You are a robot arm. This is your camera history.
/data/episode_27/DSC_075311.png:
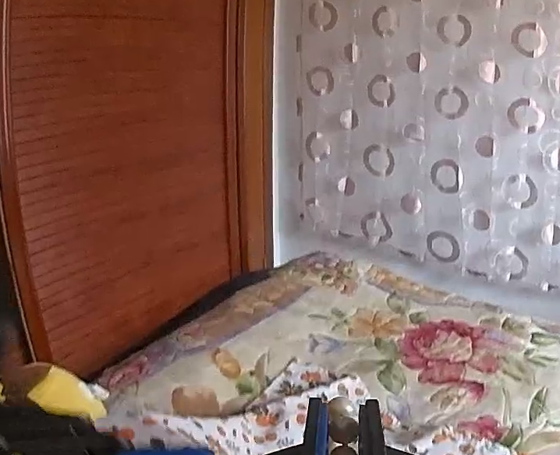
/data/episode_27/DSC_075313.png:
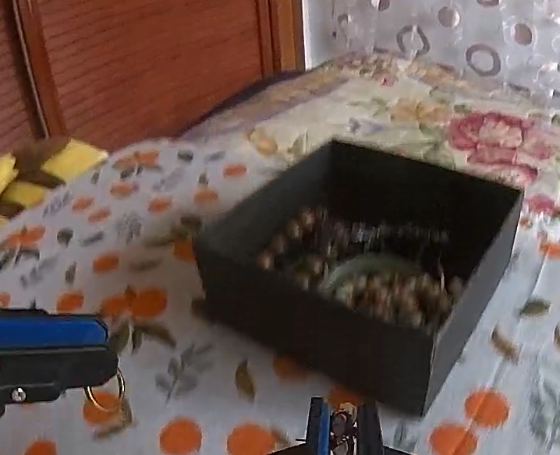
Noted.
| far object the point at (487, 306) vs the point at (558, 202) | the point at (558, 202) |
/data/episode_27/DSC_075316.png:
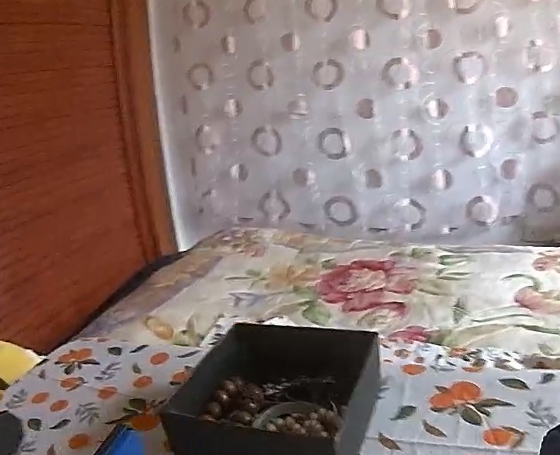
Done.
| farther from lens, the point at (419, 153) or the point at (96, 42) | the point at (419, 153) |
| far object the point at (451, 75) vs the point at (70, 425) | the point at (451, 75) |
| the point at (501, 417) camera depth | 316 mm |
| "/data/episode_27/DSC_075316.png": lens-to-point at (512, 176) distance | 1946 mm |
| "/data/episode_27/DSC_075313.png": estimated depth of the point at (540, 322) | 228 mm |
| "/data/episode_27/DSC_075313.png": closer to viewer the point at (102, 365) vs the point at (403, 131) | the point at (102, 365) |
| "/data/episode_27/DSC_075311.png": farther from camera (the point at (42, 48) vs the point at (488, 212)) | the point at (488, 212) |
